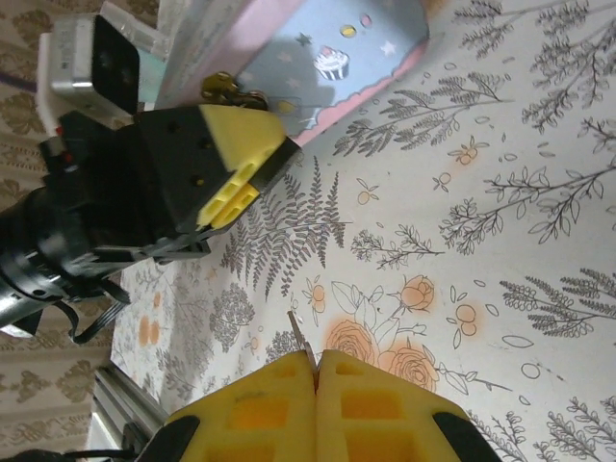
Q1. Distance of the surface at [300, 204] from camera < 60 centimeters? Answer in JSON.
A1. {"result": true}

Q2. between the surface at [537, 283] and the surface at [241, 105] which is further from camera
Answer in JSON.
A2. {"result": "surface at [241, 105]"}

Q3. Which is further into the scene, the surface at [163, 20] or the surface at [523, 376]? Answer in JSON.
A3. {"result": "surface at [163, 20]"}

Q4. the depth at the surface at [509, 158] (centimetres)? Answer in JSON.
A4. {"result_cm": 15.9}

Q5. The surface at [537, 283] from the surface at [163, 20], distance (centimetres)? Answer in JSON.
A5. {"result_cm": 68.2}

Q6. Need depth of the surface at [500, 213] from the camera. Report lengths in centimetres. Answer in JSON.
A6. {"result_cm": 15.9}

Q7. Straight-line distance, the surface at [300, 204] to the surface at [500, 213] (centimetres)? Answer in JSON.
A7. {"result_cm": 13.8}

